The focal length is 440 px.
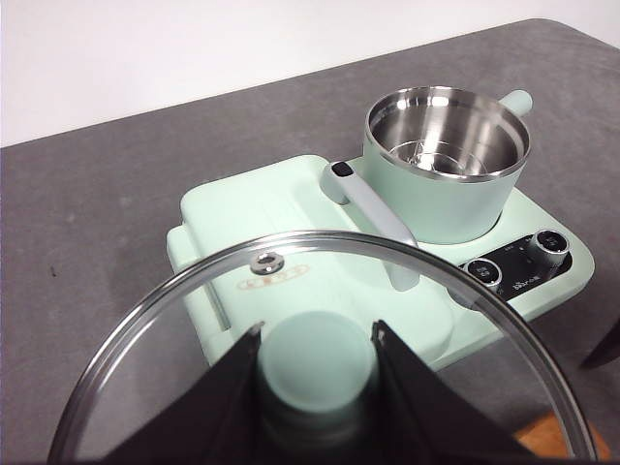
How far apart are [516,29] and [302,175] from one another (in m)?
0.74

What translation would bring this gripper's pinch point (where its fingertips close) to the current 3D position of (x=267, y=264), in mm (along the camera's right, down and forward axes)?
(-22, -16, 63)

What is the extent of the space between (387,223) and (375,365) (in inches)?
10.61

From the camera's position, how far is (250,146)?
0.64m

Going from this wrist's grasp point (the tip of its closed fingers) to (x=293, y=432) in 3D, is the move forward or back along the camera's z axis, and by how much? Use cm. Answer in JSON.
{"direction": "back", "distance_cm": 2.5}

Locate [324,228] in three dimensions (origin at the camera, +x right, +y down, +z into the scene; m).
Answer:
(0.006, -0.004, 0.405)

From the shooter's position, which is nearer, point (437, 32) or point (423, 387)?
point (423, 387)

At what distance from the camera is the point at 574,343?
1.403 feet

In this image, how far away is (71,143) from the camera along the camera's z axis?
63.8 cm

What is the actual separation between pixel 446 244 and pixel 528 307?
0.301 ft

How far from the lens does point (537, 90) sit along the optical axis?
29.90 inches

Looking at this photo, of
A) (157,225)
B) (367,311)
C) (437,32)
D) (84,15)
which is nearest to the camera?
(367,311)

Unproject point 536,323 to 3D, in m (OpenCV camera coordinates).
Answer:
(0.219, 0.090, 0.443)

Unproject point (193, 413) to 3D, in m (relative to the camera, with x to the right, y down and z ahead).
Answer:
(-0.022, 0.032, 0.079)

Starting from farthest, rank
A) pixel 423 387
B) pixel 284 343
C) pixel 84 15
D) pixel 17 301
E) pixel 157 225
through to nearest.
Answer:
pixel 84 15
pixel 157 225
pixel 17 301
pixel 284 343
pixel 423 387

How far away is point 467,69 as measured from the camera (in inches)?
31.89

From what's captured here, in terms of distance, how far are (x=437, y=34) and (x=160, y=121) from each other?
0.57m

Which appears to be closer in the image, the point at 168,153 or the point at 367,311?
the point at 367,311

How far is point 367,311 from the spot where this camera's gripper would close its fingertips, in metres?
0.22

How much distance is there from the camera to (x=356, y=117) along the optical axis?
696 millimetres

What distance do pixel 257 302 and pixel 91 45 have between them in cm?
48.1

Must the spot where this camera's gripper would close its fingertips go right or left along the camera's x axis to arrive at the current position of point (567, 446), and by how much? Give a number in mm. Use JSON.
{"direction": "right", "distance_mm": 74}

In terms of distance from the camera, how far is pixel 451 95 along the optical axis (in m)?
0.48

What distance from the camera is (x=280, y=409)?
3.80 inches

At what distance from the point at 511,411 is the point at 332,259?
0.648 ft

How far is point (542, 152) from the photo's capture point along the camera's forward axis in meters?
0.64

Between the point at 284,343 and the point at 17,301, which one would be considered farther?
the point at 17,301
